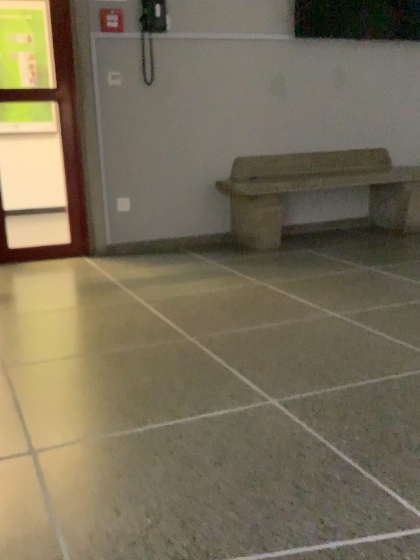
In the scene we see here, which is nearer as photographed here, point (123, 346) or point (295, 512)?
point (295, 512)

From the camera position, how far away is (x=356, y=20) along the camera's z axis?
4656 millimetres

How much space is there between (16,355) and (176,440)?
0.94m

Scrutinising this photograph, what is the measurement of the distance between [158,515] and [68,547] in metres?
0.20

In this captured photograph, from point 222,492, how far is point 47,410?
0.68 meters

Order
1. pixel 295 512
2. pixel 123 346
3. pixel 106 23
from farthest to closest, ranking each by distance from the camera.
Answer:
pixel 106 23
pixel 123 346
pixel 295 512

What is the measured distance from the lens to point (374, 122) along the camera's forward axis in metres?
4.90

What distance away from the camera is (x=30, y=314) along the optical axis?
2860 mm

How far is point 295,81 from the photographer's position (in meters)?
4.68

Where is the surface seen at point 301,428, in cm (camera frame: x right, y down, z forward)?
(25, 41, 172)

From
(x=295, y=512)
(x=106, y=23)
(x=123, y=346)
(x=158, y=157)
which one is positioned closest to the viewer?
(x=295, y=512)

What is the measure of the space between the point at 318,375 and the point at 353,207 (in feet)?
9.11

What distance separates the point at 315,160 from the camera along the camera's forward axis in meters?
4.67

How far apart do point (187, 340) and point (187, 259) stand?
5.40 feet

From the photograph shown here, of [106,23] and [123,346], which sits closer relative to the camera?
[123,346]

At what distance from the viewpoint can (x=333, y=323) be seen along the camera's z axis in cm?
266

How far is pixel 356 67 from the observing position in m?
4.80

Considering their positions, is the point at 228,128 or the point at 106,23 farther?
the point at 228,128

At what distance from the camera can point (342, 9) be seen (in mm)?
4606

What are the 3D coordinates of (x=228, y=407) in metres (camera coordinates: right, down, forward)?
(0.05, 0.38, 1.86)

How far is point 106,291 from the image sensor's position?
3.26 metres

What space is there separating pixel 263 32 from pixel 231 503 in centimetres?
385

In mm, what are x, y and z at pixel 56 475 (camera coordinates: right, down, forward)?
(-373, 474, 1495)
